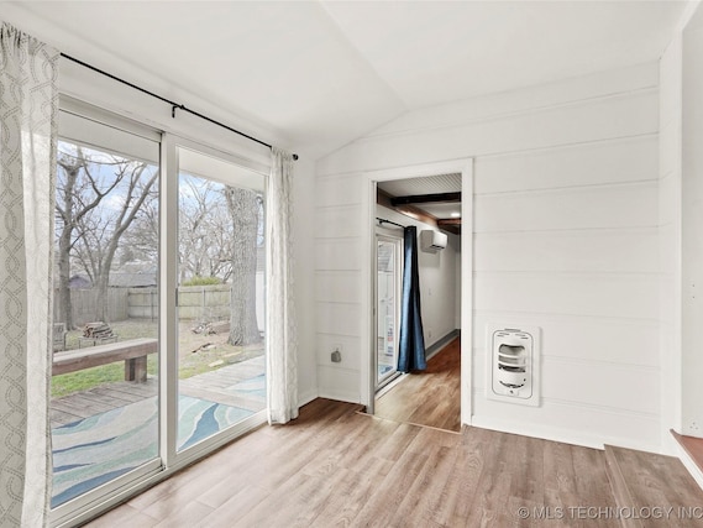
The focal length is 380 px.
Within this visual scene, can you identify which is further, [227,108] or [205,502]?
[227,108]

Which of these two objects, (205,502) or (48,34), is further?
(205,502)

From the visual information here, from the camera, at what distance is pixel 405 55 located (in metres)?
2.44

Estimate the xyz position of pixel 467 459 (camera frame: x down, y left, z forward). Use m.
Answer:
(1.27, -0.75, 2.50)

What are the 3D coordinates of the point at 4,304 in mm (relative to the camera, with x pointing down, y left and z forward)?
(157, 1340, 1468)

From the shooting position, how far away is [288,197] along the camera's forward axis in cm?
313

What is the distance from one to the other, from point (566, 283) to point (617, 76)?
1440mm

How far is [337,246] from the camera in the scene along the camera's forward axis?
3585 mm

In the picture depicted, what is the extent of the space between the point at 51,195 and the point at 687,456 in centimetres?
339

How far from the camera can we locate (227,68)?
7.28 feet

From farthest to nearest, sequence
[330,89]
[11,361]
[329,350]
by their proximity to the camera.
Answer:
[329,350], [330,89], [11,361]

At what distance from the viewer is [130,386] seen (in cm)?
217

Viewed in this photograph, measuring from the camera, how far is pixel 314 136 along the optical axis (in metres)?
3.24

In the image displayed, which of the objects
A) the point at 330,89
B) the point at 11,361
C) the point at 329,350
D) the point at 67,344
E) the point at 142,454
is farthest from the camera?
the point at 329,350

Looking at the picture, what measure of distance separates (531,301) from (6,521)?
3039 mm

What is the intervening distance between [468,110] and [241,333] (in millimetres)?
2483

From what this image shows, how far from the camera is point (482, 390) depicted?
9.76ft

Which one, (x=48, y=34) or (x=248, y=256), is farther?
(x=248, y=256)

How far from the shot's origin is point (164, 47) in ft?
6.40

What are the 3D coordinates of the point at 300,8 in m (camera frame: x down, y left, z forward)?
(-1.31, 0.26, 1.97)

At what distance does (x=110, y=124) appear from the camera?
2.04 metres

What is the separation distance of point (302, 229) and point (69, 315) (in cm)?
198

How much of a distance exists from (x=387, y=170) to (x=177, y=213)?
179 cm
